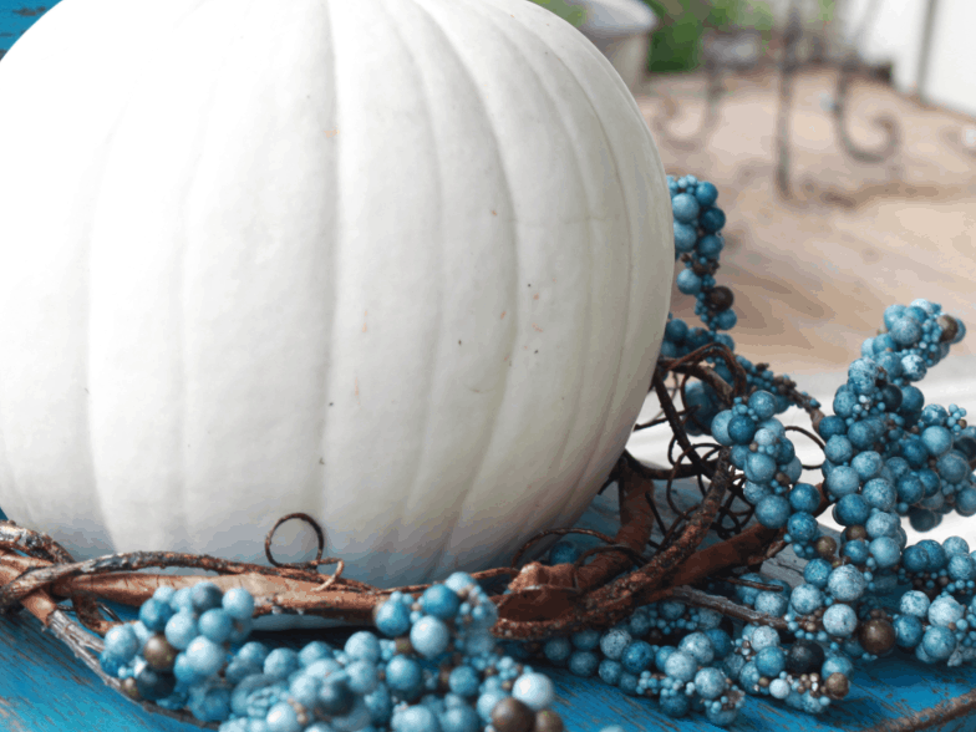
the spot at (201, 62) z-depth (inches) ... 25.3
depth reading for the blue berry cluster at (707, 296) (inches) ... 30.8
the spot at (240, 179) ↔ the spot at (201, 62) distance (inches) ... 1.7
